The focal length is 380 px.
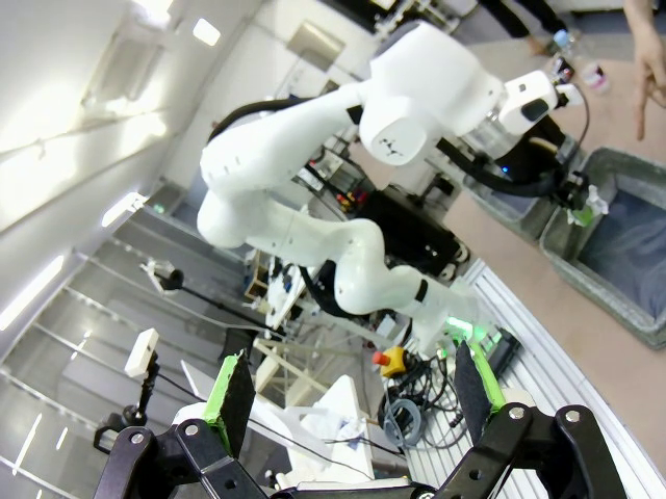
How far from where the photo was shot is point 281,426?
2.926ft

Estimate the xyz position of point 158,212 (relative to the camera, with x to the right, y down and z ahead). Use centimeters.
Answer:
(-249.6, -68.6, 510.1)

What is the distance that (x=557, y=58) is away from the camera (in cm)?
77.8

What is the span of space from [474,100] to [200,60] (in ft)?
16.42

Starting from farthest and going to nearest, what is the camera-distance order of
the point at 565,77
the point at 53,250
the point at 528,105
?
1. the point at 53,250
2. the point at 565,77
3. the point at 528,105

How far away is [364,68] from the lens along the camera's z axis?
19.156 ft

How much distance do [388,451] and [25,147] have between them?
7.608 ft

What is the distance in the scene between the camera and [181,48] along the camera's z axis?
133.04 inches

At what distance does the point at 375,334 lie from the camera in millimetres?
2402

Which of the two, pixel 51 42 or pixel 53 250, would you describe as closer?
pixel 51 42

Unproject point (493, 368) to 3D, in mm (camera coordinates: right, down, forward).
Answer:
(363, 244, 786)

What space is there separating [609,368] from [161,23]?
10.990 feet

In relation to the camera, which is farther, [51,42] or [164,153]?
[164,153]

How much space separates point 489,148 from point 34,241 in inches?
121.28

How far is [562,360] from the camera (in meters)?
0.67

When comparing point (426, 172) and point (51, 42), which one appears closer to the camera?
point (51, 42)

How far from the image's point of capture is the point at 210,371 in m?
3.48

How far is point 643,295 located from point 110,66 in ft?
9.78

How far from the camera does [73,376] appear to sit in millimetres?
2376

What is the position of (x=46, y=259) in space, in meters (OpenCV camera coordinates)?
(-2.456, -0.007, 2.638)

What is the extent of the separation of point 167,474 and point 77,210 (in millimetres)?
3652

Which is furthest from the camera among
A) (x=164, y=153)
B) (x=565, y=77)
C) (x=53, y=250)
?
(x=164, y=153)

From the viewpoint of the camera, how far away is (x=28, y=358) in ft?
7.13
